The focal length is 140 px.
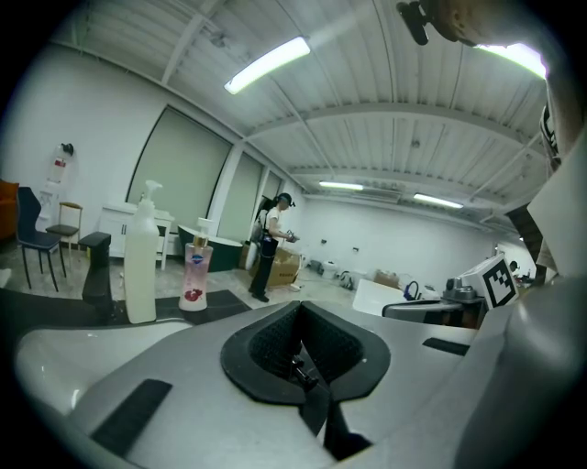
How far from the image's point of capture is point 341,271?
4.310 m

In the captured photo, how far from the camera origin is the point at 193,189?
86.46 inches

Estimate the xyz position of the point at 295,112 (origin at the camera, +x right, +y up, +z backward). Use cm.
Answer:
(-3.4, 173.5, -161.2)

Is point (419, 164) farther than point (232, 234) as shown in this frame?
No

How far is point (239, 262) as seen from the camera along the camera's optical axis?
2.780 metres

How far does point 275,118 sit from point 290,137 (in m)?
0.544

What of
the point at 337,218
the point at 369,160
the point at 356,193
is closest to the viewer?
the point at 369,160

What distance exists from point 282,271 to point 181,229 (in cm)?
183.9

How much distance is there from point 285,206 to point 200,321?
5.986ft

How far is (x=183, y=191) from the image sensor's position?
206.2 centimetres

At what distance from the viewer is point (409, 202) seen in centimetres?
351.2

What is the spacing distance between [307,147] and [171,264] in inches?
136.28

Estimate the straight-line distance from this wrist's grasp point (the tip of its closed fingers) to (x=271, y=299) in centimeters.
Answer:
207.5

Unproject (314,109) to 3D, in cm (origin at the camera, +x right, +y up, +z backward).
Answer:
(24.5, 190.7, -170.7)

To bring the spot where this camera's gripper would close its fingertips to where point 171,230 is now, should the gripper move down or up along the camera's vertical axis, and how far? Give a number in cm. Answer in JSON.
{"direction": "up", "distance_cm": 10.5}

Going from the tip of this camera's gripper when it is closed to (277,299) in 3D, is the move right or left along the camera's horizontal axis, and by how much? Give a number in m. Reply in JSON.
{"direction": "left", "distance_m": 0.325}

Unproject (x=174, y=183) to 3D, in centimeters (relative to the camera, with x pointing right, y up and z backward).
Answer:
(-216.6, 87.4, -188.8)

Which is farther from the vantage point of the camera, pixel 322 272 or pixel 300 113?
pixel 322 272

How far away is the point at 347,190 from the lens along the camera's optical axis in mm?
4186

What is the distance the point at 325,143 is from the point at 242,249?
2745 millimetres

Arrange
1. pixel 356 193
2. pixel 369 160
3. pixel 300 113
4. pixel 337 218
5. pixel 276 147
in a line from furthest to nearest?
pixel 337 218
pixel 356 193
pixel 276 147
pixel 369 160
pixel 300 113

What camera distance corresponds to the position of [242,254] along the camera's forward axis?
2759mm

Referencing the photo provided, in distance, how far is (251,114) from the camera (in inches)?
80.35

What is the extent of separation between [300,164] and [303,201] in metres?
1.684

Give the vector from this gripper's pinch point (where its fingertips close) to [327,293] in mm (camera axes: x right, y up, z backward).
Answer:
(637, -1261, -2731)

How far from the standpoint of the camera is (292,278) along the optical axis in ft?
8.938

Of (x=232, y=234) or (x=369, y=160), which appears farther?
(x=232, y=234)
